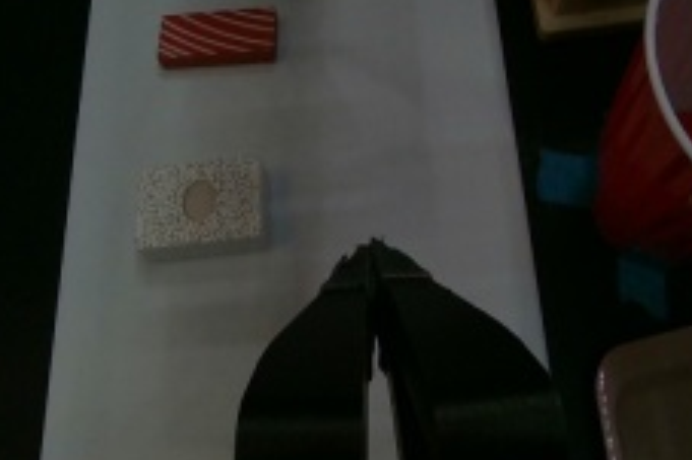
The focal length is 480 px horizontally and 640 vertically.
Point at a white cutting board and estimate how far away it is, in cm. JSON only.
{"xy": [385, 111], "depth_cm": 28.8}
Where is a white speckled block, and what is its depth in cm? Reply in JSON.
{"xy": [205, 208], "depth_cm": 25.5}
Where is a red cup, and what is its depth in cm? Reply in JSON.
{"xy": [669, 150], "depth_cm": 17.4}
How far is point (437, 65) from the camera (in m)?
0.294
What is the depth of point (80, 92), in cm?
30.5
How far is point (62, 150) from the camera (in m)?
0.293
